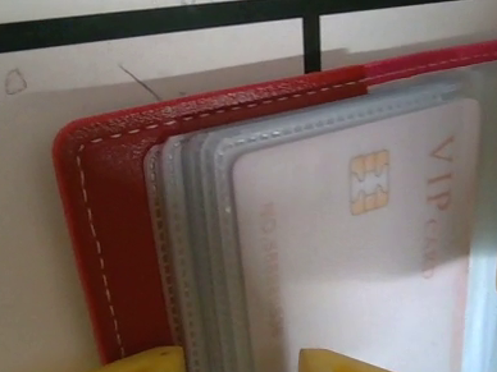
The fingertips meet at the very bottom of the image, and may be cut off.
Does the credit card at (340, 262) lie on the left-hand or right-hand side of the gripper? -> Right
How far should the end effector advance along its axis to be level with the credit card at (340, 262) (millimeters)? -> 11mm
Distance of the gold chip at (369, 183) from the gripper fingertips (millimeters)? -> 42mm
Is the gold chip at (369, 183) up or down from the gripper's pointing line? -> Up
